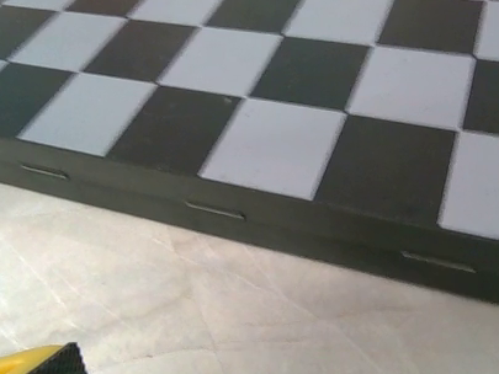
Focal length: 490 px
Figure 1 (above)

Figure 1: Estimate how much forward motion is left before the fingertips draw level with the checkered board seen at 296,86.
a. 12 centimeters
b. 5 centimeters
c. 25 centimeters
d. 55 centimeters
a.

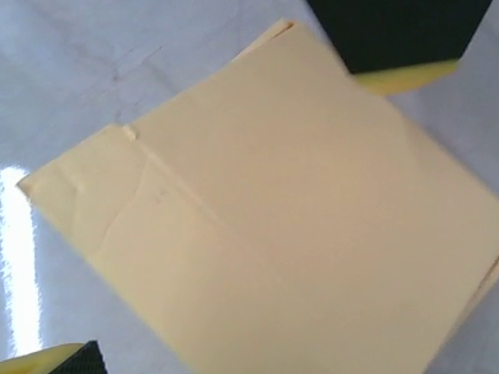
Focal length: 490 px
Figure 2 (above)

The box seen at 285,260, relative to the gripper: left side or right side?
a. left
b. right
a.

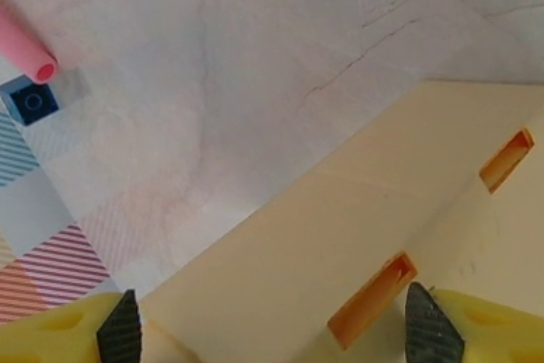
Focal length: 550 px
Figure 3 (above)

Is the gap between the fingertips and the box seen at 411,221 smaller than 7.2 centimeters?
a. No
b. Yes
b.

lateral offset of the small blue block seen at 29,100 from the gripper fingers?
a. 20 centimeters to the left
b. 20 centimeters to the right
a.

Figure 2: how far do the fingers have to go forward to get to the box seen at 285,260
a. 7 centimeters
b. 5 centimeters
a.

